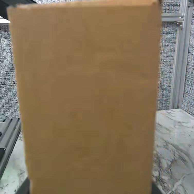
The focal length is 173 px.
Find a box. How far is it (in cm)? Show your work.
Location: (86, 106)
Edges: (16, 80), (157, 90)
Span in pixels = sqrt((157 - 16)^2 + (90 - 80)^2) = 141 px
Physical span ≈ 5.2 cm
Depth = focal length * physical span / span in pixels = 173 * 5.2 / 141 = 6.4 cm
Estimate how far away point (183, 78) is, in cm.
82.1
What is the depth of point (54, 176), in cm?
7.1
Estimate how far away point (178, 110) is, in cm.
78.5
